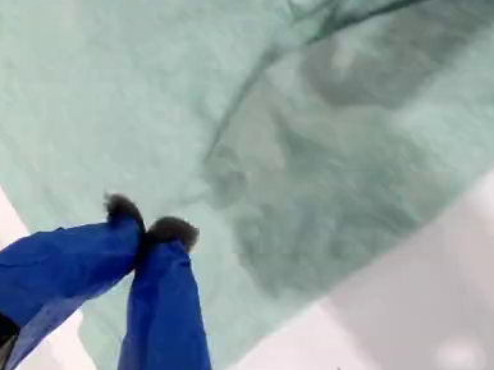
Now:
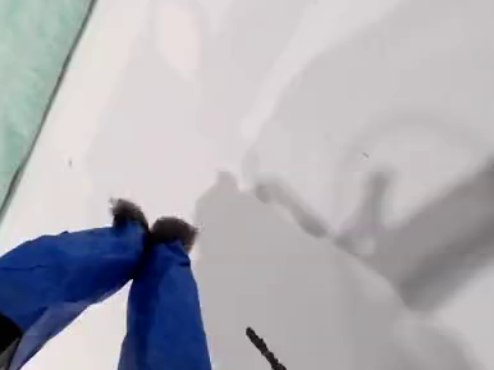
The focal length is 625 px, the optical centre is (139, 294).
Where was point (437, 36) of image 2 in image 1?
out of view
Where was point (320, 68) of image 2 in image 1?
out of view
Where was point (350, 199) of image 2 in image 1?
out of view
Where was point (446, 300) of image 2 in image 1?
out of view
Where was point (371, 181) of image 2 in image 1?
out of view
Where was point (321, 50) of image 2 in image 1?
out of view
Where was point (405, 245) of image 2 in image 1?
out of view
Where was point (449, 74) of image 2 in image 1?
out of view
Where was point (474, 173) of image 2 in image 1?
out of view
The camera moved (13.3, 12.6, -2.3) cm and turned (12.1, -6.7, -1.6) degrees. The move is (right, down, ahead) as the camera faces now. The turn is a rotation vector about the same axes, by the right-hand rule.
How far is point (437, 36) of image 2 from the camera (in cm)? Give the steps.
Same point in image 1: out of view, so can't triangulate
Depth ≈ 14.5 cm
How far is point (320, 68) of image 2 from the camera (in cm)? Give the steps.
Same point in image 1: out of view, so can't triangulate
Depth ≈ 16.8 cm
